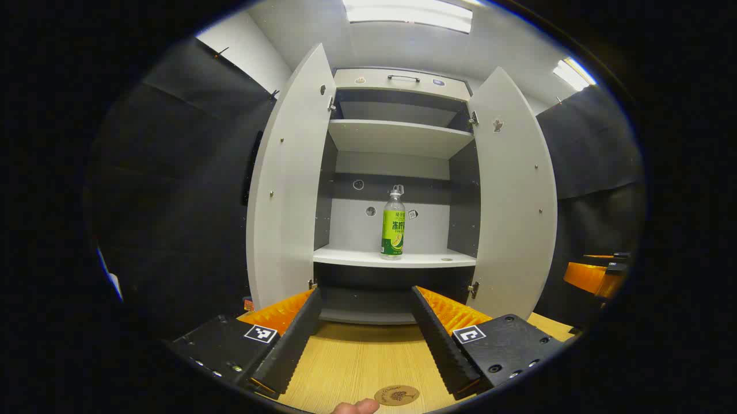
distance from camera to the handle at column 403, row 77? It's about 19.4 inches away.
Need depth of the green label at column 392, row 226 from the camera. Roughly 18.7 inches from the viewpoint.
What depth does the camera see the point at column 449, row 271 at? Around 23.7 inches.
Distance from camera to the point at column 287, row 143: does it exceed 5.8 inches? Yes.
Is the point at column 329, row 247 nearer the camera than the point at column 500, row 218, or is it the reverse? The point at column 500, row 218 is closer to the camera.
What's the distance from my viewpoint to the point at column 377, row 158? Approximately 28.3 inches.
How far into the scene is the point at column 274, row 196, counting from the camera? It's 9.0 inches away.
